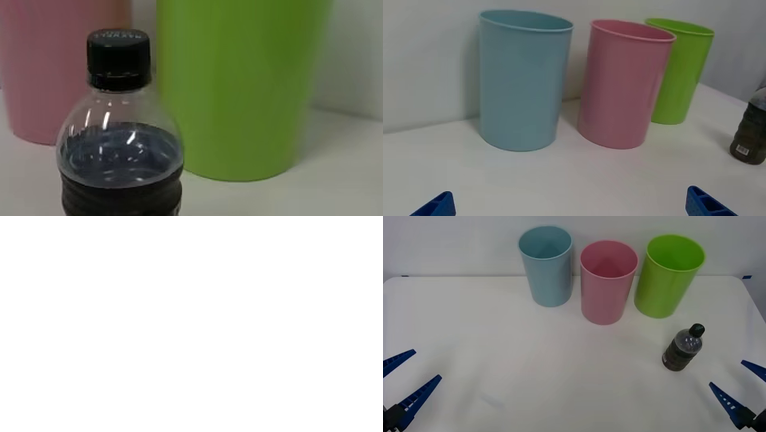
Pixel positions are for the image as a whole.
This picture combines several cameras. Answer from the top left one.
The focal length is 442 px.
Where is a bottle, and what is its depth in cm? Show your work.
Position in the image: (120, 193)
Endpoints: (62, 189), (180, 175)
Size in pixels = √((180 − 62)² + (189 − 175)²) = 119 px
Real size ≈ 6.3 cm
Depth = focal length × real size ÷ size in pixels = 442 × 6.3 ÷ 119 = 23.4 cm
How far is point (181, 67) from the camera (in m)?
0.39
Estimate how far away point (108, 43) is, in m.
0.20
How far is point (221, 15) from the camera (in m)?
0.34
